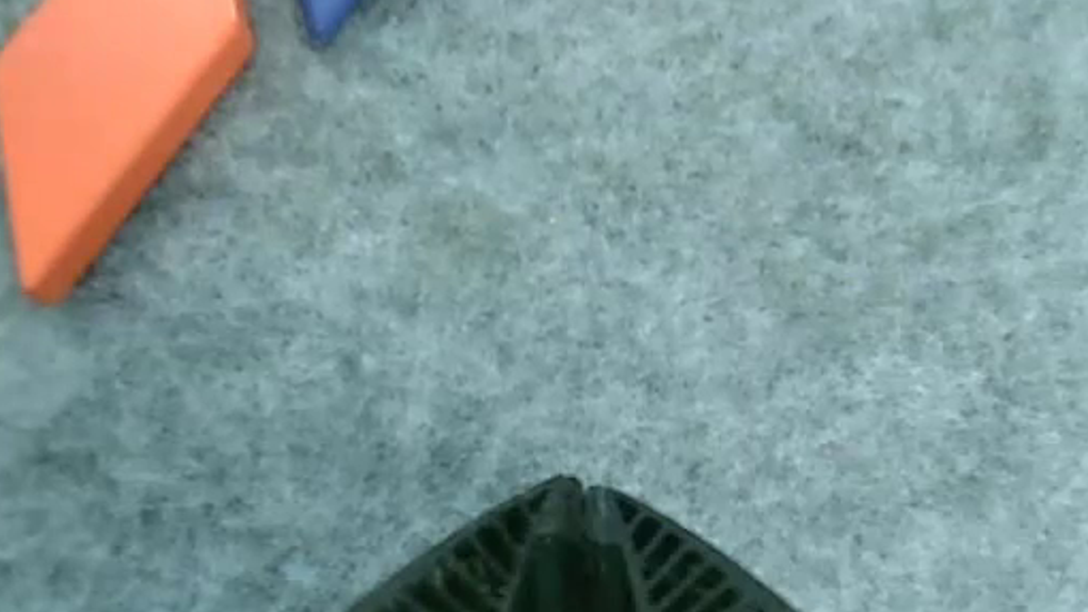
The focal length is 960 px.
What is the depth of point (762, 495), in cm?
14.1
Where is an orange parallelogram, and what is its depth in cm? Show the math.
Position in the image: (137, 41)
Endpoints: (41, 4), (197, 124)
Apparent size = √((197 − 41)² + (124 − 4)²) = 197 px
True size ≈ 2.7 cm
Distance = focal length × true size ÷ apparent size = 960 × 2.7 ÷ 197 = 13.2 cm
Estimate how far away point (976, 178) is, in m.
0.152
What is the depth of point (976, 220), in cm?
15.0
